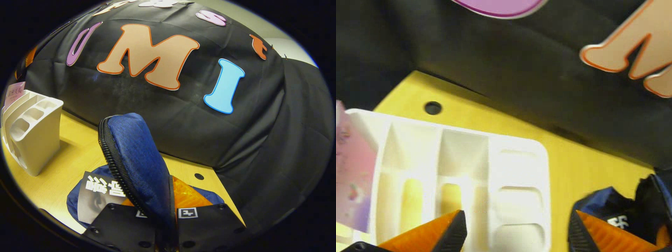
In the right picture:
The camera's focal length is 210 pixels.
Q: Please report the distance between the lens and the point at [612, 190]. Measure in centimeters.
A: 47.8 cm
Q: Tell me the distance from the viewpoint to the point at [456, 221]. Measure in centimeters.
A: 12.4 cm
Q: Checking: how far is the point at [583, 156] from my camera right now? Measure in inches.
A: 26.3 in
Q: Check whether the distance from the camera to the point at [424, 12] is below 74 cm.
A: yes
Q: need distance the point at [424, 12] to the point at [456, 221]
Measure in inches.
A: 17.8 in
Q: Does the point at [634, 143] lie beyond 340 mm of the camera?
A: yes
